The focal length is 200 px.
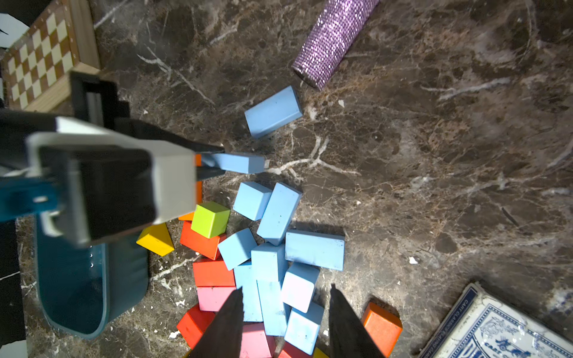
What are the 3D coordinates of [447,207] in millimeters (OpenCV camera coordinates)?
(145, 19, 178)

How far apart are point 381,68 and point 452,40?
5.7cm

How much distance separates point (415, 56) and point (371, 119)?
6.3 centimetres

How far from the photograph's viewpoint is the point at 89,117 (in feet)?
0.398

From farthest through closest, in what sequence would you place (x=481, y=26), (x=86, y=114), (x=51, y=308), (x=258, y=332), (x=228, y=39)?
(x=51, y=308), (x=228, y=39), (x=258, y=332), (x=481, y=26), (x=86, y=114)

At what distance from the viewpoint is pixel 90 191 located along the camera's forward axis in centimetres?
6.4

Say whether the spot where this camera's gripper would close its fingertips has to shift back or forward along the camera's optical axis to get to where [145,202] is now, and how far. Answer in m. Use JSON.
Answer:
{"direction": "back", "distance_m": 0.018}

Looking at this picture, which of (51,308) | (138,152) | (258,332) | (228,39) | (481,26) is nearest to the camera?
(138,152)

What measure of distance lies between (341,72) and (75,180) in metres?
0.219

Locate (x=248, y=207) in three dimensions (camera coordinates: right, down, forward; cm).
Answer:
(-3.8, 2.4, 21.4)

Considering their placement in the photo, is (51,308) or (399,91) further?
(51,308)

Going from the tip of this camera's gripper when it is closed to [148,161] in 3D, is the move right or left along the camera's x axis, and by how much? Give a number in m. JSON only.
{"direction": "left", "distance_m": 0.052}

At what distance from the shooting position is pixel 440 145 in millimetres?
179

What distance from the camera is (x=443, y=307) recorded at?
180 millimetres

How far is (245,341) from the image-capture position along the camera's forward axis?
0.234 meters

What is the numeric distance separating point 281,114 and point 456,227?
190 mm

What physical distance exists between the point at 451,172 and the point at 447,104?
0.056 m

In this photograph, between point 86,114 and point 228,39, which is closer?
point 86,114

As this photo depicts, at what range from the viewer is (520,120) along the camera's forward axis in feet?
0.525

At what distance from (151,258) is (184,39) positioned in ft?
0.993

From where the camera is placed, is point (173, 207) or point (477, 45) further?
point (477, 45)

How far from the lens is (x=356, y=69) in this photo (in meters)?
0.202

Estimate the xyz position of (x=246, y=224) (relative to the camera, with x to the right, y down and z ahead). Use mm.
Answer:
(-47, 47, 250)

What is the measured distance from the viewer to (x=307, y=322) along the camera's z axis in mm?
192

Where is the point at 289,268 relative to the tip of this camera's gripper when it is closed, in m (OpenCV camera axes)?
(0.005, 0.030, 0.110)

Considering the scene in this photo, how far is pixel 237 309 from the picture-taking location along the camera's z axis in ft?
0.270

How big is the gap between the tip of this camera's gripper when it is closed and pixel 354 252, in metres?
0.133
